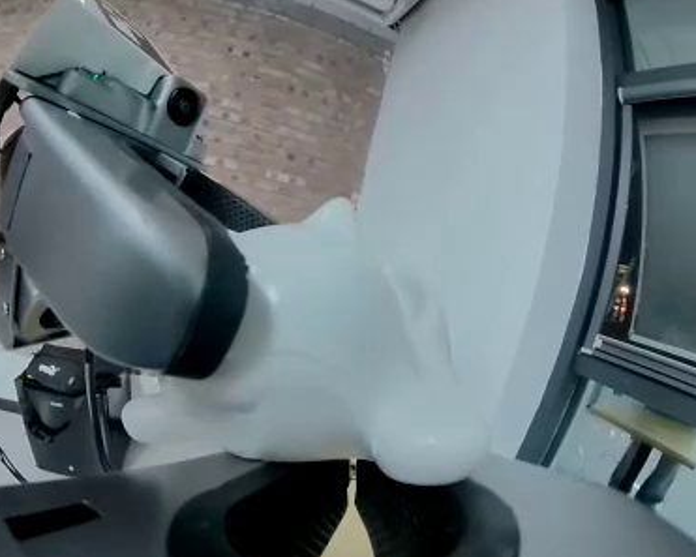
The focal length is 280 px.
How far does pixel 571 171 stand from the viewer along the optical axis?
0.57 metres

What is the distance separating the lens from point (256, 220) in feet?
0.42

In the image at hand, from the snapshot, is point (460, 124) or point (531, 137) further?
point (460, 124)

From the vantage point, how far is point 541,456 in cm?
75.9

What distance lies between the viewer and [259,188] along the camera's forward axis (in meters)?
1.37

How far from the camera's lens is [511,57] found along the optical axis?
690 millimetres

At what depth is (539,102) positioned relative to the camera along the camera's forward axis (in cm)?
60.5

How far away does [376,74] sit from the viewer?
1.48 metres

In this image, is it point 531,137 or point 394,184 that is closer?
point 531,137

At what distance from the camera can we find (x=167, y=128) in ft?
0.35

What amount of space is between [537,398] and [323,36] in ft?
6.40

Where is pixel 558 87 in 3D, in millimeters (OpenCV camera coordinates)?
(541, -500, 552)

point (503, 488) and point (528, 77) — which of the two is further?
point (528, 77)

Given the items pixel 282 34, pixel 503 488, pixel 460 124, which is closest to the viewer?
pixel 503 488

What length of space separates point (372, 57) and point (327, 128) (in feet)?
1.86

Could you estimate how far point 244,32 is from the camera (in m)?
1.17

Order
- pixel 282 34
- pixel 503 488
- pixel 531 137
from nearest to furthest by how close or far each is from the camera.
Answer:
1. pixel 503 488
2. pixel 531 137
3. pixel 282 34

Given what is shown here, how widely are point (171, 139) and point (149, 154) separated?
0.01m

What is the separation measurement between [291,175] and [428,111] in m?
0.74

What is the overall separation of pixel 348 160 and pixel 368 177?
0.15 m

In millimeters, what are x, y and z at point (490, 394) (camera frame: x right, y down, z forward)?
(360, 294, 641)

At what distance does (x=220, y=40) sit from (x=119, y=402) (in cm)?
192.5

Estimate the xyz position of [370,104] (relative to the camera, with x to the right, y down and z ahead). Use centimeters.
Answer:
(12.8, -101.7, 150.5)
